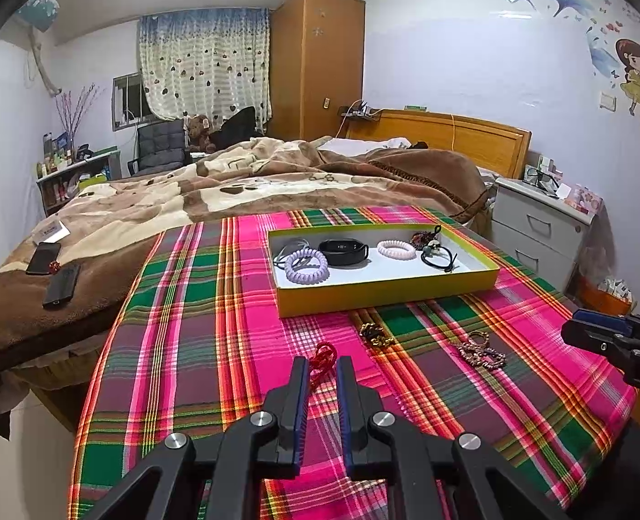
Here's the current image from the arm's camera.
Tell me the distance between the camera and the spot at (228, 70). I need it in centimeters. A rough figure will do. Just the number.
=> 217
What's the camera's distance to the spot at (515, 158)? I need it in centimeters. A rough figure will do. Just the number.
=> 107
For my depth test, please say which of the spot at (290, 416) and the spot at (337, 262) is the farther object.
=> spot at (337, 262)
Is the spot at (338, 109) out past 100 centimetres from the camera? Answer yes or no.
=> Yes.
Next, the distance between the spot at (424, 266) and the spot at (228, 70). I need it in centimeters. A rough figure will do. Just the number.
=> 281
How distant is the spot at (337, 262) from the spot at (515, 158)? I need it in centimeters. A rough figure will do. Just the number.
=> 129
